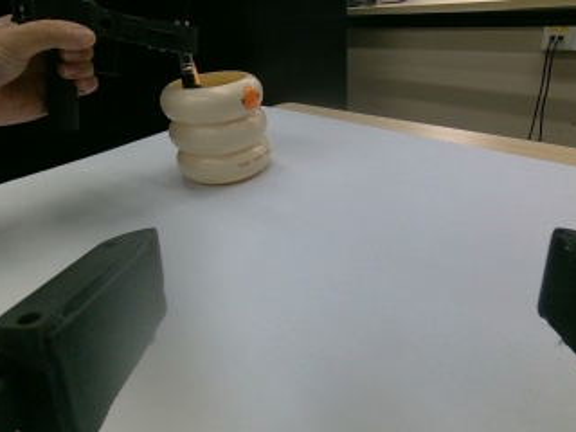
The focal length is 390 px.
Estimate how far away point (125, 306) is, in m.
0.072
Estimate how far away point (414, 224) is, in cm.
31.1
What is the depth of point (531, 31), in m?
1.257
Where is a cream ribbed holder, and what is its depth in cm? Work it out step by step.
Position in the image: (216, 130)
Endpoints: (170, 134), (264, 122)
Apparent size = sqrt((264 - 170)**2 + (134 - 122)**2) = 95 px
True size ~ 9.5 cm
Distance from the camera = focal length * true size / apparent size = 390 * 9.5 / 95 = 39.0 cm
